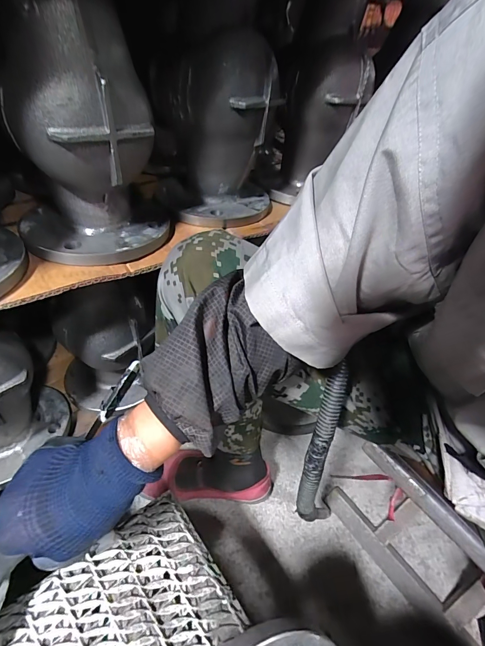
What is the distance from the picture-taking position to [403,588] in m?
0.512

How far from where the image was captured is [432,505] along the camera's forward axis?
1.313ft

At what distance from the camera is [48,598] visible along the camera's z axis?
0.320 metres

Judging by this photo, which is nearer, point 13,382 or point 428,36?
point 428,36

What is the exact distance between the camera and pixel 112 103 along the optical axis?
0.281 meters

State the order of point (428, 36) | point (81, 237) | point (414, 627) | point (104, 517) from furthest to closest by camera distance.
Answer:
1. point (414, 627)
2. point (81, 237)
3. point (104, 517)
4. point (428, 36)

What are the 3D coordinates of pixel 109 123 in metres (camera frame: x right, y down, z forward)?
(-0.117, -0.177, 0.287)

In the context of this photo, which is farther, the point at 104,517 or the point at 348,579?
the point at 348,579

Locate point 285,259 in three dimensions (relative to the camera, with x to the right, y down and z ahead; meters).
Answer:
(0.031, -0.047, 0.237)

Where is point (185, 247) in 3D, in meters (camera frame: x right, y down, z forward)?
(-0.059, -0.078, 0.337)

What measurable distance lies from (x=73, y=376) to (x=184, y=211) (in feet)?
1.133

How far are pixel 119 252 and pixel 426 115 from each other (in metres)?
0.305

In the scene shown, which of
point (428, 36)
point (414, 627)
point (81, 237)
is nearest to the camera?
point (428, 36)

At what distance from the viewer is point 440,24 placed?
0.150 metres

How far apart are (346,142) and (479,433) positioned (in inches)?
8.94

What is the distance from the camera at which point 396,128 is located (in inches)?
6.37

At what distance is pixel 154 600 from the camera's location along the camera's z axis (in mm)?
333

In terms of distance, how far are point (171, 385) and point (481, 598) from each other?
0.558 meters

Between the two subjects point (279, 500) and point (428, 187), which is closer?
point (428, 187)

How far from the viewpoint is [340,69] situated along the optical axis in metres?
0.425

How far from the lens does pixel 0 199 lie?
17.00 inches

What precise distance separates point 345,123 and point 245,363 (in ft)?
1.338

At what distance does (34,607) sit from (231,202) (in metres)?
0.506
